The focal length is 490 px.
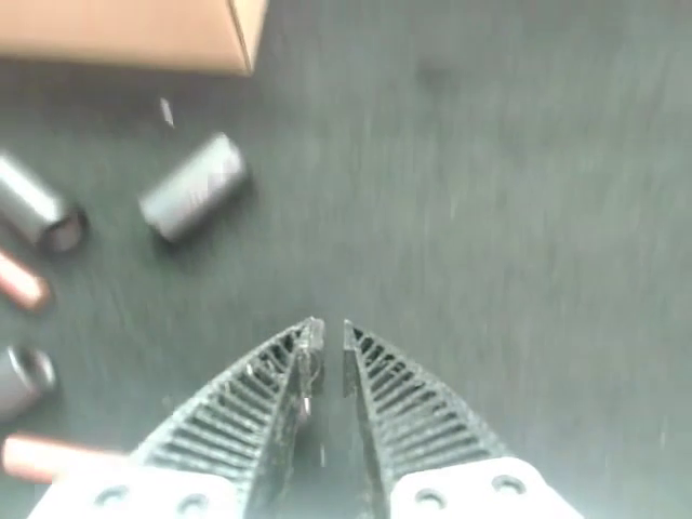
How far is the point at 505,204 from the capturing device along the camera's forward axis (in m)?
0.160

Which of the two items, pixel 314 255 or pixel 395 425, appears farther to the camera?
pixel 314 255

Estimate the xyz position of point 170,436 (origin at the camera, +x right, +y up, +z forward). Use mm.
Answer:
(-30, -32, 86)

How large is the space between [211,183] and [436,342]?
3.45 inches

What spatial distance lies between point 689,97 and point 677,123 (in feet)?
0.037

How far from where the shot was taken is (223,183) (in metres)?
0.162

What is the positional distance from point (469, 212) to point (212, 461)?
0.111 m

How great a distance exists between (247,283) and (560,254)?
0.328 ft

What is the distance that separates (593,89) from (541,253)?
6.2 cm

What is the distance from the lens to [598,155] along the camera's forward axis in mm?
162

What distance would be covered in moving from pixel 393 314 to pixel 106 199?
0.349 ft

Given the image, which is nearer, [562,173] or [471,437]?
[471,437]

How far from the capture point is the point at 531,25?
6.96 inches

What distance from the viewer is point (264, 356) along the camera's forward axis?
0.110 m

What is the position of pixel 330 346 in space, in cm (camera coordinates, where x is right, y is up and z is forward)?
(-0.3, -2.9, 15.3)

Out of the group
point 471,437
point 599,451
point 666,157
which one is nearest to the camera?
point 471,437

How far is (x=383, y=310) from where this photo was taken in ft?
0.504

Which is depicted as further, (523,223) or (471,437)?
(523,223)

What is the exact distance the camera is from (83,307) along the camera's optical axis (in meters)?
0.162

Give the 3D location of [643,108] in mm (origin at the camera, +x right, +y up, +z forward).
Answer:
(102, 49, 165)

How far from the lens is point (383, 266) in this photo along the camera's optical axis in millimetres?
158

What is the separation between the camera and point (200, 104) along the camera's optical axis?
179 mm

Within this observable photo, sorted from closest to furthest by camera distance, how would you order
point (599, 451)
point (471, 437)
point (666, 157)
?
point (471, 437) → point (599, 451) → point (666, 157)
